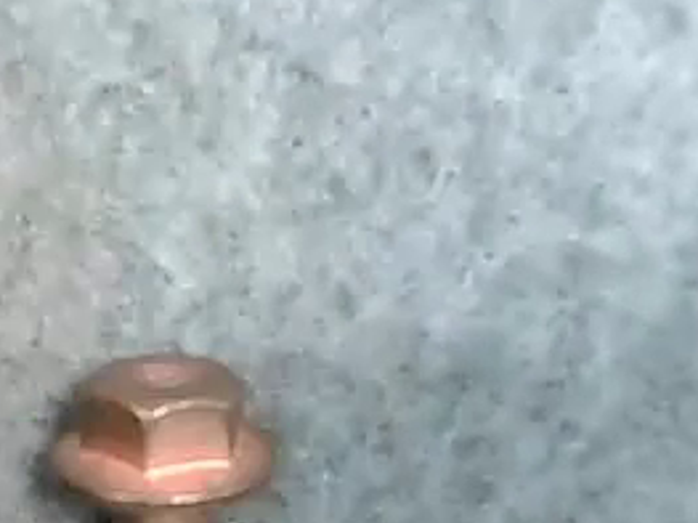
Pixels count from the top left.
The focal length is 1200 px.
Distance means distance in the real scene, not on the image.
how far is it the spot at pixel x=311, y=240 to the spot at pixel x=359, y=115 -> roughly 0.012 meters
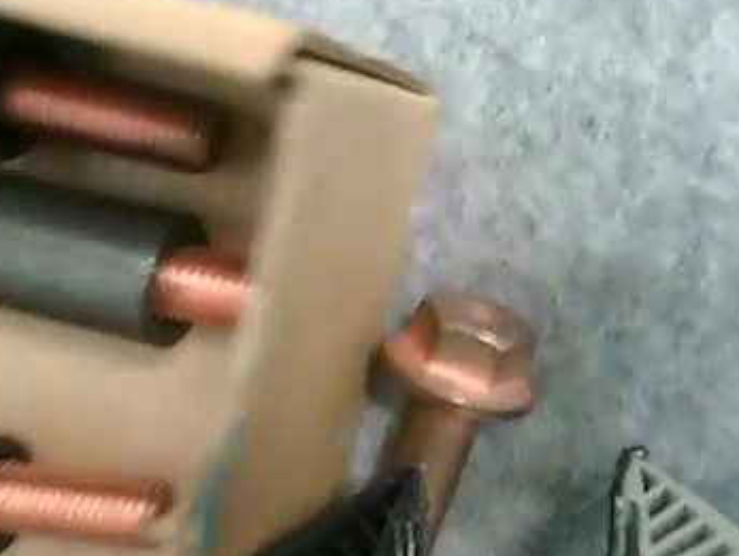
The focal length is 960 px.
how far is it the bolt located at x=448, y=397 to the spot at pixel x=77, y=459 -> roughly 0.066 meters
